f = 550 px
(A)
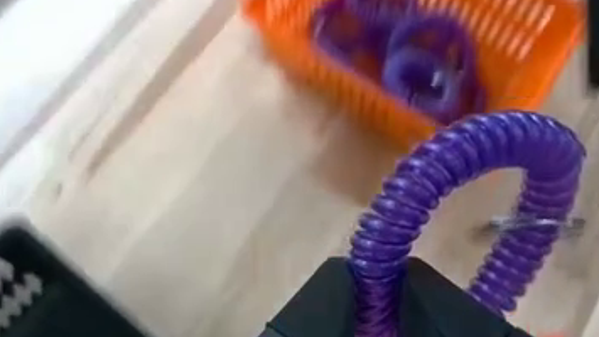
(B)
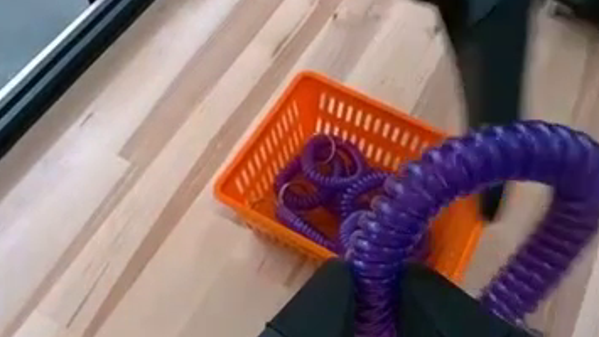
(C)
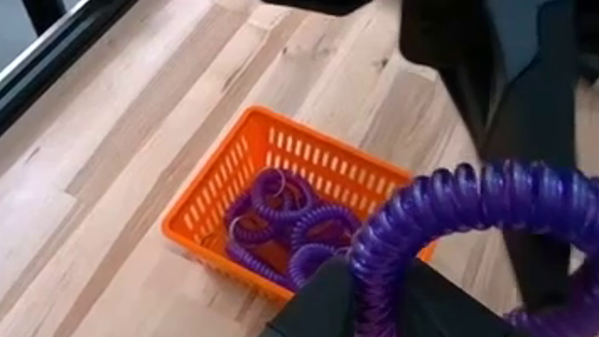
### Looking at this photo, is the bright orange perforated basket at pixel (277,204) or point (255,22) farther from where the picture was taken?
point (255,22)

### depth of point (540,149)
86 mm

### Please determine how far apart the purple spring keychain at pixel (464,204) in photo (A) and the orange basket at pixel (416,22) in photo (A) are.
105 mm

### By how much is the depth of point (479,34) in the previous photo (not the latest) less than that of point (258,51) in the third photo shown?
389 mm

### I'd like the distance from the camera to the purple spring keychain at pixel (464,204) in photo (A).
302 mm

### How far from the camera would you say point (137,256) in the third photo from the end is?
293 mm

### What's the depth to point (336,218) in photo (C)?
364 mm

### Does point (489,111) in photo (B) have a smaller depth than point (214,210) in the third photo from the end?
yes

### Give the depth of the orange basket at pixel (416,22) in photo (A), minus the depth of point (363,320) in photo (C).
206 mm

